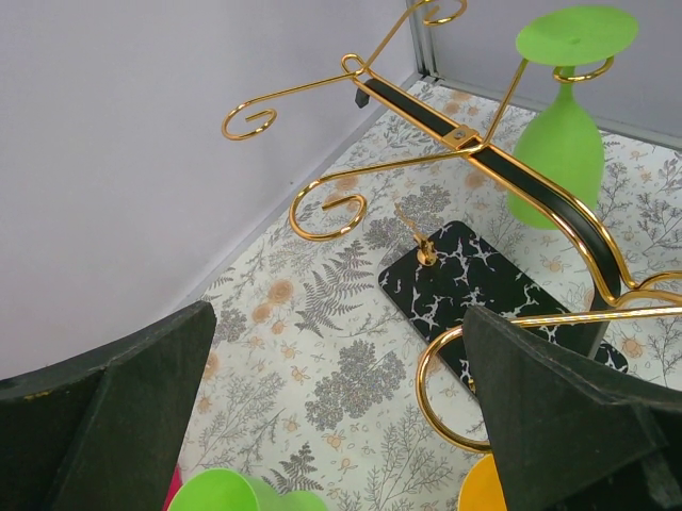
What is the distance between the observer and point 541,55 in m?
0.289

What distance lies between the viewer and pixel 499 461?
0.380ft

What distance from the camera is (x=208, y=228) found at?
0.649 metres

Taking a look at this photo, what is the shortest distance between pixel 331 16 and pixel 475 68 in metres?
0.288

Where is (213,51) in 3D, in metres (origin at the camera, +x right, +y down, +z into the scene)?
(-0.166, -0.269, 0.525)

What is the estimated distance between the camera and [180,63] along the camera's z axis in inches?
19.89

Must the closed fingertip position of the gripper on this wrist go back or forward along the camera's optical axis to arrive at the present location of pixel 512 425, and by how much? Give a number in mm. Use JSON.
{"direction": "back", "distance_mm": 42}

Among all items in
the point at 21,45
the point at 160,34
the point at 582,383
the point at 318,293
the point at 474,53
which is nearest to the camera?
the point at 582,383

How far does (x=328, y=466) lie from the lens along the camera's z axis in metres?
0.457

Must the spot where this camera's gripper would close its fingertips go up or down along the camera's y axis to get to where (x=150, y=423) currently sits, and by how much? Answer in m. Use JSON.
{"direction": "down", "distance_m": 0.022}

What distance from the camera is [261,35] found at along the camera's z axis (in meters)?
0.561

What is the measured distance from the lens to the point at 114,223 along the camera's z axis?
0.539 m

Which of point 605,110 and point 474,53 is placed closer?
point 605,110

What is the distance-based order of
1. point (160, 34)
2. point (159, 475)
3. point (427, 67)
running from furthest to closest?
point (427, 67) → point (160, 34) → point (159, 475)

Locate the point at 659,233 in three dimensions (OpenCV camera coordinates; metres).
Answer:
(0.370, -0.033, 0.480)

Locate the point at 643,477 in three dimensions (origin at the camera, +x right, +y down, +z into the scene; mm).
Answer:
(46, 33, 62)

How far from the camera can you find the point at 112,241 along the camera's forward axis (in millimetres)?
549

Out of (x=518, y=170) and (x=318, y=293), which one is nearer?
(x=518, y=170)

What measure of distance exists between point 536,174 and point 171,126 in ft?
1.516

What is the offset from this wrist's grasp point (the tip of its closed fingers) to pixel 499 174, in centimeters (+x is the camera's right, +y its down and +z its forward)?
(9.8, -7.2, 10.1)

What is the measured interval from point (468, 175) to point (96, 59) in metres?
0.493

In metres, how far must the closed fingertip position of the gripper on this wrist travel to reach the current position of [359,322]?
0.398

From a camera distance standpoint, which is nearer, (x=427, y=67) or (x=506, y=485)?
(x=506, y=485)

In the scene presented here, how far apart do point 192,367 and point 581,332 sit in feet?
1.385

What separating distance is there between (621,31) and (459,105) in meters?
0.440

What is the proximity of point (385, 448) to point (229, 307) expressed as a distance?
30.9 cm

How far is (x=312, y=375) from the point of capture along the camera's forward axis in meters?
0.522
